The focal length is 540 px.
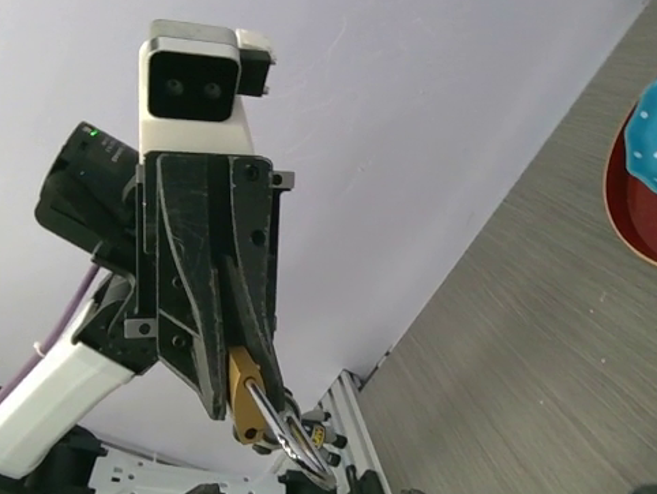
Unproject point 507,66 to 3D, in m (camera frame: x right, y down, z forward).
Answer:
(0.218, -0.220, 0.660)

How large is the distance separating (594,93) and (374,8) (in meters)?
0.25

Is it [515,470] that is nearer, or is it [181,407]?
[515,470]

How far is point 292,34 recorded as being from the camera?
0.59 m

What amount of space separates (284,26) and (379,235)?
28.4cm

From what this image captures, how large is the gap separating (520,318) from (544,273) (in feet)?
0.16

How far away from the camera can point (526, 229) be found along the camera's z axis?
54.5 cm

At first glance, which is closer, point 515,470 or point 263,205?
point 263,205

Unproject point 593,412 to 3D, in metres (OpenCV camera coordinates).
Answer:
(0.213, 0.133, 0.424)

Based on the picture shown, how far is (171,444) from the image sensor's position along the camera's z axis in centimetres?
76.0

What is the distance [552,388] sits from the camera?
1.512ft

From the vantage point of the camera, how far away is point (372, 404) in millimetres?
654

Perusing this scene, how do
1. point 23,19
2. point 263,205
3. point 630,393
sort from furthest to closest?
point 23,19
point 630,393
point 263,205

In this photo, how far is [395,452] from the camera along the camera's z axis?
592 mm

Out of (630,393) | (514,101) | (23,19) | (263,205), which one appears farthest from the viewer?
(514,101)

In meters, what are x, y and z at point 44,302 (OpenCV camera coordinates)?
(-0.350, 0.068, 0.644)

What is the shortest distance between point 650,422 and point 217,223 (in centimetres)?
36.2

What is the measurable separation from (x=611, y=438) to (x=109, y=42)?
58.8cm

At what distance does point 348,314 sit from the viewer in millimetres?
755

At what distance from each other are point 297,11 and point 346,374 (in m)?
0.47

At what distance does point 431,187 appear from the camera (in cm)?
70.5

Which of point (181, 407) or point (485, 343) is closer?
point (485, 343)

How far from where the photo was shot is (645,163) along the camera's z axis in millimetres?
453
